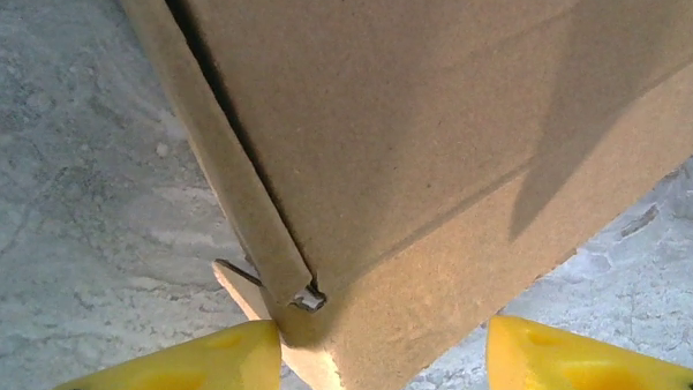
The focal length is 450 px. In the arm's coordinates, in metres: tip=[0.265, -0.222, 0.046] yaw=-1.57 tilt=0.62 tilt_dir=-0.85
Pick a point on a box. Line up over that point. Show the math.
Box: at (438, 68)
Where the gripper would land: (381, 342)
Error right in the image ≈ 0.006 m
Error up in the image ≈ 0.055 m
Image right, in the arm's axes = (cos(yaw), sin(yaw)) = (cos(-1.57), sin(-1.57)) = (0.001, -1.000)
Image up, in the arm's axes = (-sin(yaw), cos(yaw)) = (1.000, 0.001)
Move = error right · image right + error up · image up = 0.006 · (0.001, -1.000) + 0.055 · (1.000, 0.001) = (0.055, -0.006) m
Target = tip + move = (0.265, -0.222) + (0.055, -0.006) = (0.320, -0.228) m
Distance to move = √(0.055² + (-0.006)²) = 0.055 m
Lined up before the move (within 0.02 m)? 0.055 ≥ 0.02, so no
